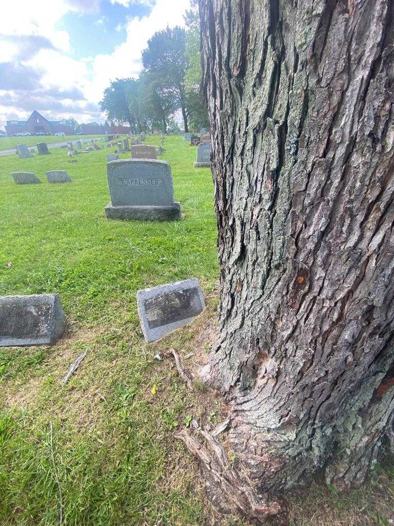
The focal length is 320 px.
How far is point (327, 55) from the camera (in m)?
1.110
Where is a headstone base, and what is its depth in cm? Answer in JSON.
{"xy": [144, 212], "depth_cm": 462.9}
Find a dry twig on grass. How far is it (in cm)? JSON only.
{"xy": [74, 367], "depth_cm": 220.6}
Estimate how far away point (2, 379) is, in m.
2.192
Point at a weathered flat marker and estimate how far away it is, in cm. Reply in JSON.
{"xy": [169, 307], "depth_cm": 242.9}
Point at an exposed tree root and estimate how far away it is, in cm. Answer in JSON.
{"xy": [180, 369], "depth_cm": 205.2}
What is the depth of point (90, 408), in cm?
198.0
